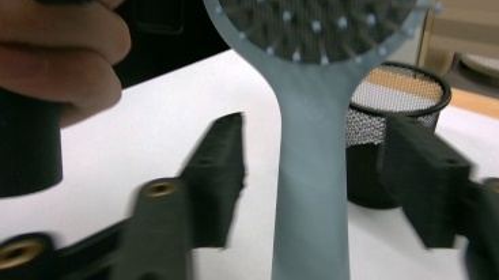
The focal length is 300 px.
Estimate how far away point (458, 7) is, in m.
1.223
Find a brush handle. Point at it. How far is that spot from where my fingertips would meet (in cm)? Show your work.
Where the fingertips would meet: pixel (311, 133), depth ≈ 11.2 cm
Brush handle: pixel (30, 156), depth ≈ 10.0 cm
Forward = object depth − fingertip depth = 10.0 − 11.2 = -1.2 cm
Right of the fingertips ≈ -9.7 cm
Down from the fingertips ≈ 0.7 cm
Distance = √(forward² + right² + down²) = √((-1.2)² + (-9.7)² + 0.7²) = 9.8 cm
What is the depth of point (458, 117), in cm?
35.2
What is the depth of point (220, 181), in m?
0.072
